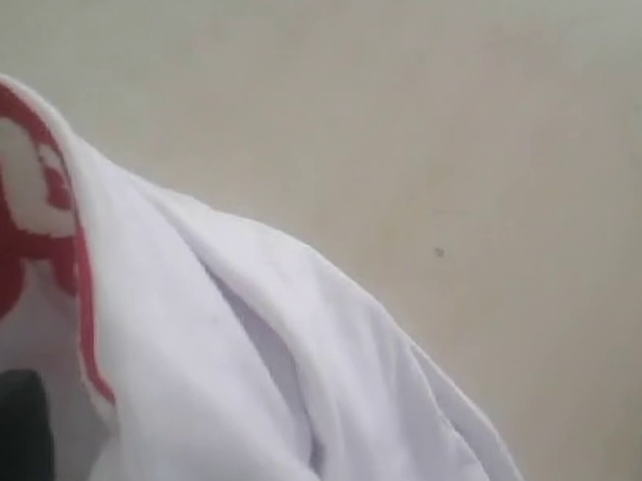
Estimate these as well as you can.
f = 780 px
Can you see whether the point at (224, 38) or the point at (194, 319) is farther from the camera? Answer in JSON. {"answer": "point at (224, 38)"}
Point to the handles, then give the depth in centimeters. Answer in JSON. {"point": null, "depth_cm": null}
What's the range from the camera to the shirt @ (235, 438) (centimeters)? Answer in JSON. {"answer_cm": 20.4}
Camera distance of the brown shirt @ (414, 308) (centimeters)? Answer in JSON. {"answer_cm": null}
